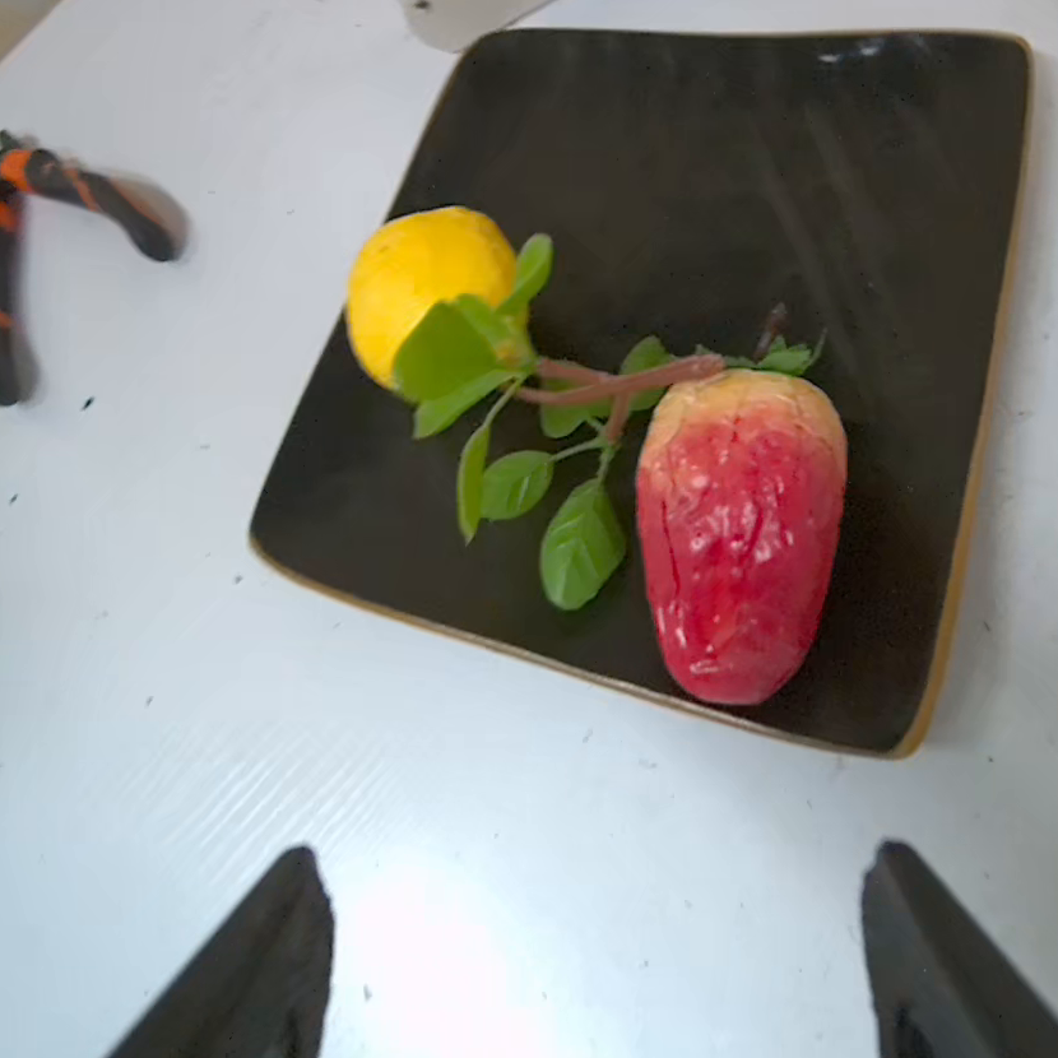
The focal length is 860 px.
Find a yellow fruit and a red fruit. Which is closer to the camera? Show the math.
Yellow fruit: at (435, 253), depth ≈ 23.9 cm
Red fruit: at (741, 471), depth ≈ 19.2 cm
Depths: 19.2 < 23.9
Closer to the camera: red fruit
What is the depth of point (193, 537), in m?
0.300
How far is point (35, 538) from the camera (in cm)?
32.4
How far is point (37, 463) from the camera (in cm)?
33.8
